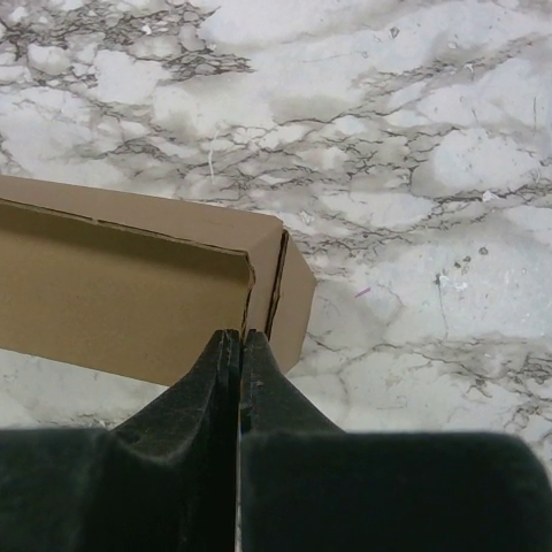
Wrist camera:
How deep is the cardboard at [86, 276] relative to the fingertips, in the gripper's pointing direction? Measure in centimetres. 3.6
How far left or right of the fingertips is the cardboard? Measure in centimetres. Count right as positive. -5.8
